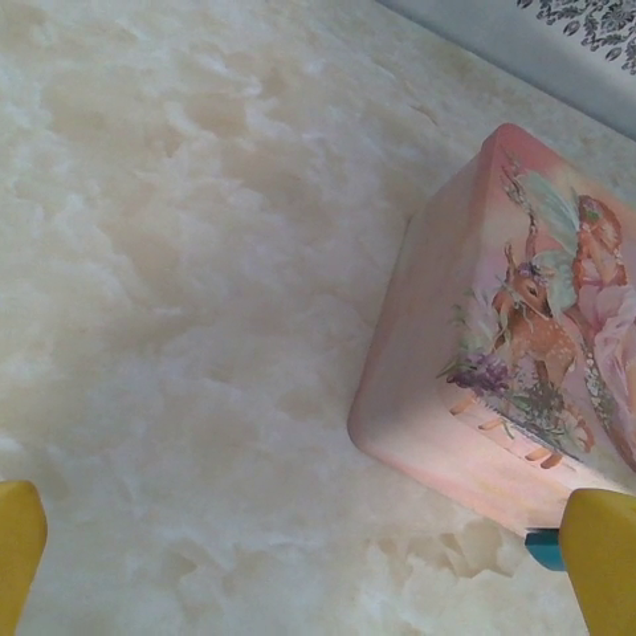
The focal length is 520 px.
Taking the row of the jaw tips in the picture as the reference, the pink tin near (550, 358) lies above it.
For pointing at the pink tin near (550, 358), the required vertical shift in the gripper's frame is down.
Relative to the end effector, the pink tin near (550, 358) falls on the right.
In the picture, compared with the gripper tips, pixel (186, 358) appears higher.
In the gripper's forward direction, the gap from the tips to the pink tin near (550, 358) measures 11.7 cm.
